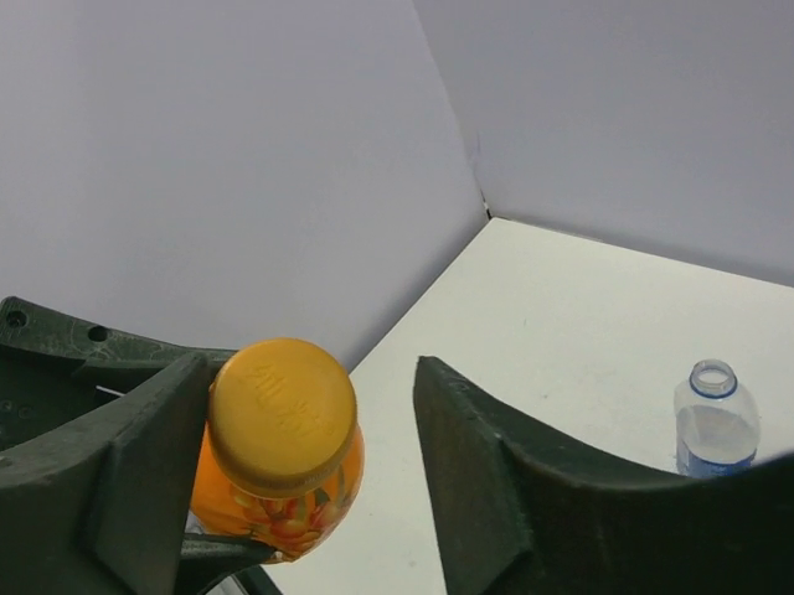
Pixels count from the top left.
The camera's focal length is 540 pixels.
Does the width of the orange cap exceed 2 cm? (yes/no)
yes
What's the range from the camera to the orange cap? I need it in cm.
~13.8 cm
